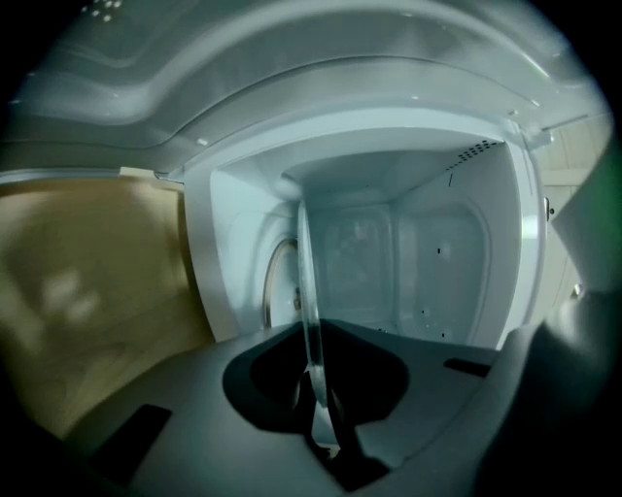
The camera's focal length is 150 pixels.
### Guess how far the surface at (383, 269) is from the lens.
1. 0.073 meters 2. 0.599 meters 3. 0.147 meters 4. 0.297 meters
4.

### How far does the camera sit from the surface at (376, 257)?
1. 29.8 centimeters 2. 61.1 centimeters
1.

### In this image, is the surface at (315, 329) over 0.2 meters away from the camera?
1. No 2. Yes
1.

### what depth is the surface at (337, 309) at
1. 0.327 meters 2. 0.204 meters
1.

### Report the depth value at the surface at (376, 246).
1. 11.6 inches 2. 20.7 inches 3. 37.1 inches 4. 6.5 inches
1.

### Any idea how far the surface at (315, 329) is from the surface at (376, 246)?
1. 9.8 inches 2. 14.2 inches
1.

